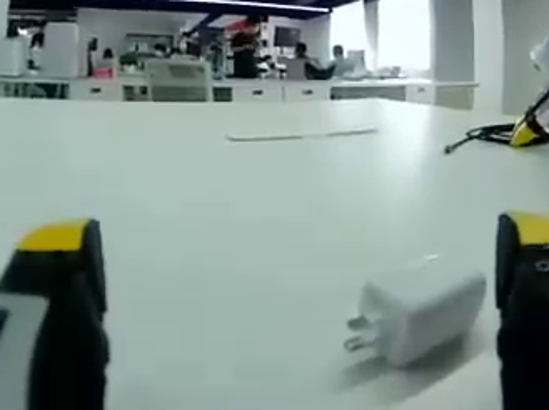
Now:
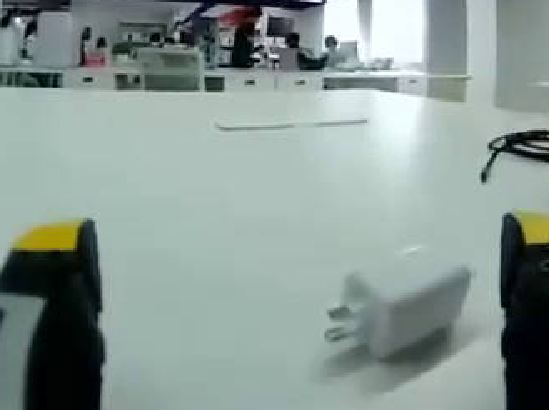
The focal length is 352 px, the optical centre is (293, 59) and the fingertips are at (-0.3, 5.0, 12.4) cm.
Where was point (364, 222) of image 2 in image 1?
[376, 232]
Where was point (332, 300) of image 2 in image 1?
[351, 310]
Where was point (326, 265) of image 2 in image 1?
[339, 276]
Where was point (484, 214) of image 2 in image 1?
[488, 218]
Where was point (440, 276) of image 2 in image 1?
[455, 284]
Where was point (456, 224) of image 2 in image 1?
[465, 231]
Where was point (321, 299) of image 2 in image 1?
[334, 307]
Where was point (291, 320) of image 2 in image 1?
[302, 327]
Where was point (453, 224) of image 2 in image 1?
[462, 232]
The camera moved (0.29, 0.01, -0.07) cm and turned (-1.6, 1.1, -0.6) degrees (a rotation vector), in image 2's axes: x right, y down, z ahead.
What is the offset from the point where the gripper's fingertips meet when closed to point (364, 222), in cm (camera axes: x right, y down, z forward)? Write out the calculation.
In image 1: (376, 232)
Lens distortion: too large to triangulate
Depth ≈ 24.5 cm
Right of the camera ≈ 5.5 cm
Down from the camera ≈ 12.5 cm
Offset = (right, down, depth) − fingertips = (5.5, 12.5, 24.5) − (-0.3, 5.0, 12.4) = (5.8, 7.5, 12.1) cm
Would closing now pinch that exact spot? no
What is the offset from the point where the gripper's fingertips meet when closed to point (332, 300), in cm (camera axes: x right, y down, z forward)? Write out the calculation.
In image 1: (351, 310)
Lens distortion: too large to triangulate
Depth ≈ 15.0 cm
Right of the camera ≈ 2.1 cm
Down from the camera ≈ 12.5 cm
Offset = (right, down, depth) − fingertips = (2.1, 12.5, 15.0) − (-0.3, 5.0, 12.4) = (2.4, 7.5, 2.6) cm
Would closing now pinch that exact spot? no
